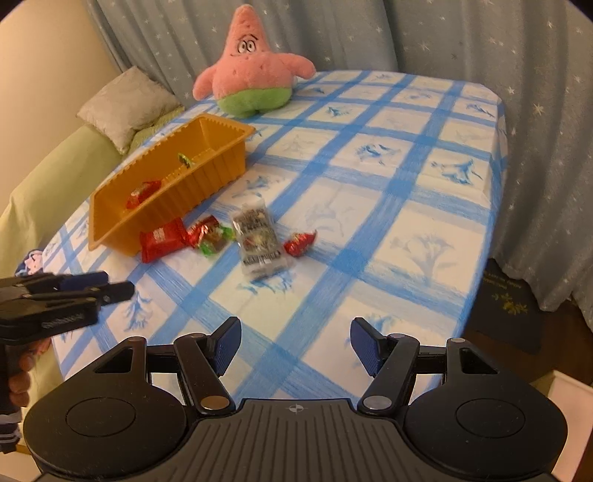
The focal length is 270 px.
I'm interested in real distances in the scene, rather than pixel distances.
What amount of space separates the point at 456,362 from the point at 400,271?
0.165 m

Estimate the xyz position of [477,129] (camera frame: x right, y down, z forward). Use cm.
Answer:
(27.7, -19.4, 32.3)

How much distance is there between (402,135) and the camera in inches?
13.81

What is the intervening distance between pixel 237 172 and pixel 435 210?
271 mm

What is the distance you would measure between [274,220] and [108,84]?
1.479 m

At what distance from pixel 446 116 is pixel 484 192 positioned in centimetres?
19.8

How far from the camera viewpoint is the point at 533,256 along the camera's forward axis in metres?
0.722

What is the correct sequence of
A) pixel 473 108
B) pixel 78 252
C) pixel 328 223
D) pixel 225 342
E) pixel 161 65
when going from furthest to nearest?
pixel 161 65 > pixel 78 252 > pixel 473 108 > pixel 328 223 > pixel 225 342

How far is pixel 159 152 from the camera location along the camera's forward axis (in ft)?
1.462

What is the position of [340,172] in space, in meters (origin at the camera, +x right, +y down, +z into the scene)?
(0.055, -0.106, 0.334)

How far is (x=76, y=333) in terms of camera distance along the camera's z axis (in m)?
0.290

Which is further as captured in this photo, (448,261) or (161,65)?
(161,65)

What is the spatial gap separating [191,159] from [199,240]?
10.02 inches

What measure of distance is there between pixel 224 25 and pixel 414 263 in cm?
101.3

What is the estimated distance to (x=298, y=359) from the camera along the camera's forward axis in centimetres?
20.6

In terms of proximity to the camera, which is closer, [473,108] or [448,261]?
[448,261]

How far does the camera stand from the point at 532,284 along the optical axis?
2.562ft

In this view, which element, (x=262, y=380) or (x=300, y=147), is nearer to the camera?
(x=262, y=380)

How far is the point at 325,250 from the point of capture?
26.6cm

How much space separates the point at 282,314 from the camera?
0.771ft

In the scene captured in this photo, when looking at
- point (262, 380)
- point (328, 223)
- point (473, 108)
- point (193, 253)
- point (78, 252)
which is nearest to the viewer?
point (262, 380)

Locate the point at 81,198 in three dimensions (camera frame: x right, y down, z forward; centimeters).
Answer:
(-110.8, -30.0, 108.9)

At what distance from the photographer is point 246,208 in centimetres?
29.2
